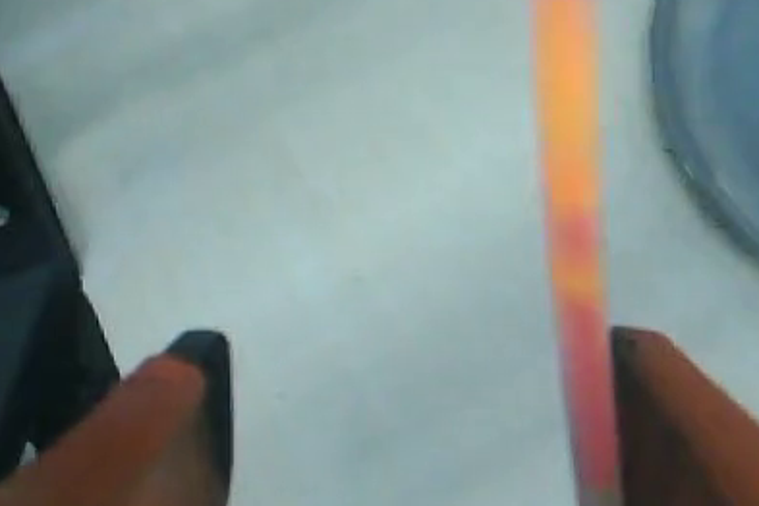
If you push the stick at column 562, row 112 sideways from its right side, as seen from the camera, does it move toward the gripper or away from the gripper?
Toward the gripper

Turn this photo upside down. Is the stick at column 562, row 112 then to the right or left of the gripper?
Left

